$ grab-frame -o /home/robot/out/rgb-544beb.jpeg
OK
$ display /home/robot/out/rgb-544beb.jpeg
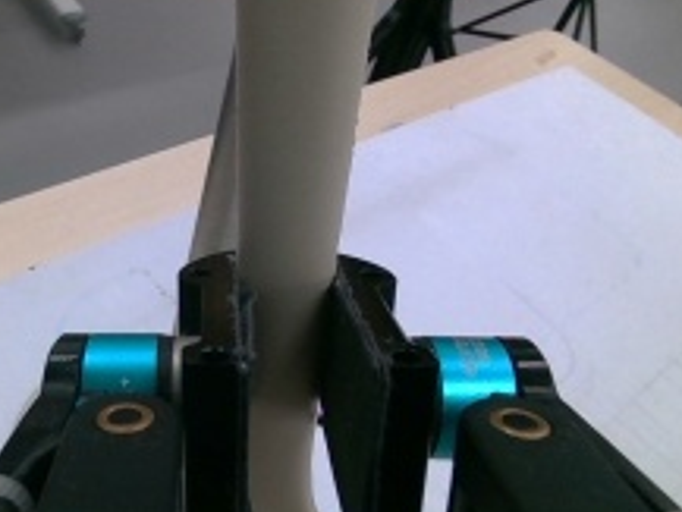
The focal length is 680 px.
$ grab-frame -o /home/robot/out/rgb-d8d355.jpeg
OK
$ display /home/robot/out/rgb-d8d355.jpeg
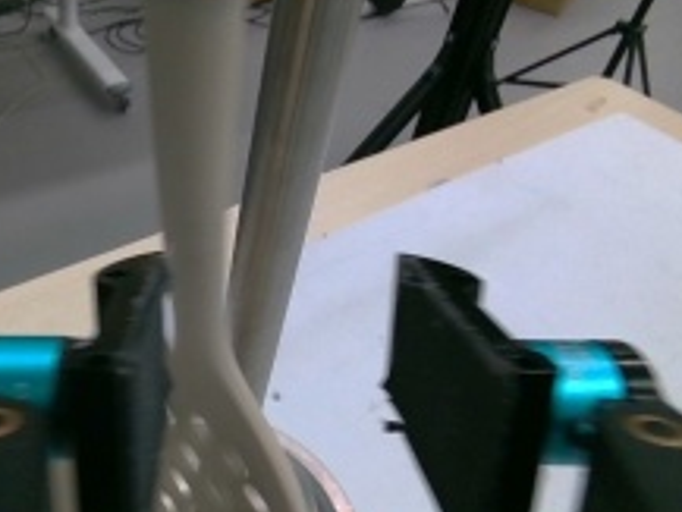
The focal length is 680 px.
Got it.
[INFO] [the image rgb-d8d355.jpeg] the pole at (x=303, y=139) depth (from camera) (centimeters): 15.9
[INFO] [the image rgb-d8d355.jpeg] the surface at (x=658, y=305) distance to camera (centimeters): 51.9
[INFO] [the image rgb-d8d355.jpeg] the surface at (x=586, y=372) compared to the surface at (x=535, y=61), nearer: surface at (x=586, y=372)
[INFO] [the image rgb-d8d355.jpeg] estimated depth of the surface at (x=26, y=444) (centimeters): 6.0
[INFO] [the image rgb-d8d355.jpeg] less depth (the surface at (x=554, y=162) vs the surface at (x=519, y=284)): surface at (x=519, y=284)
